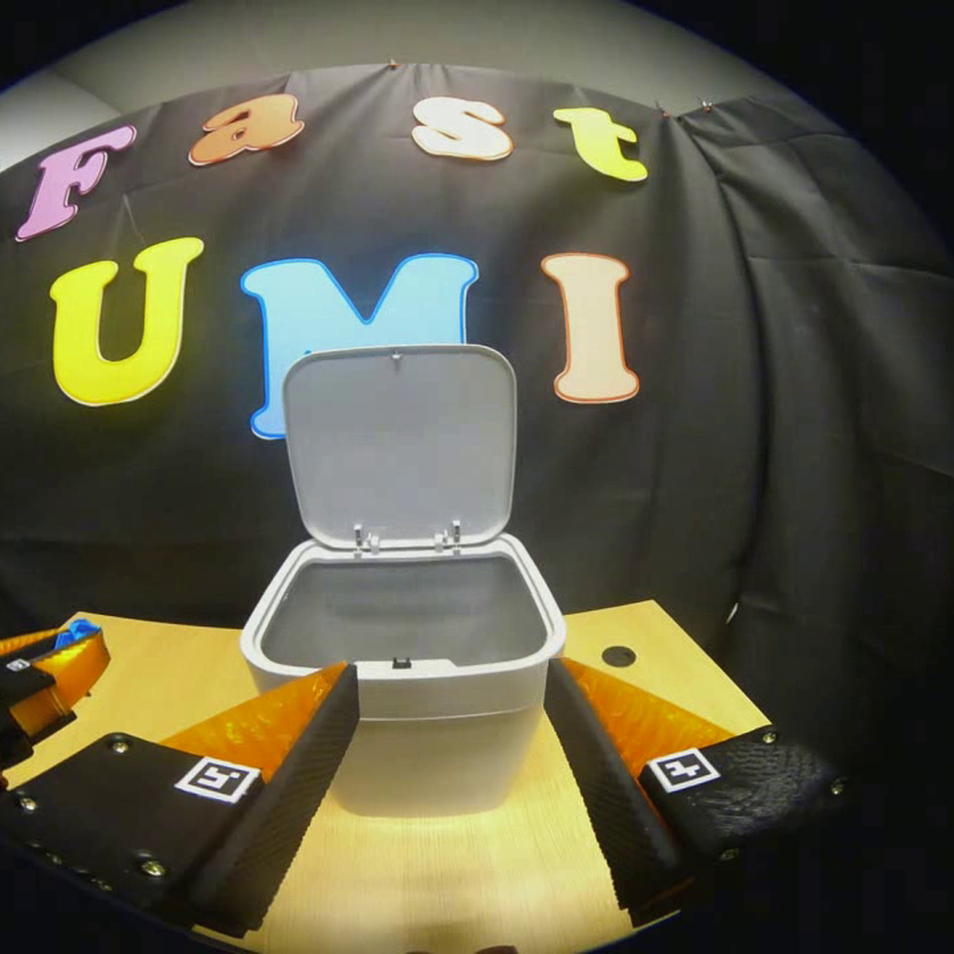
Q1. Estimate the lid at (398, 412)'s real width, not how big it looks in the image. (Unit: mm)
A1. Approx. 202 millimeters.

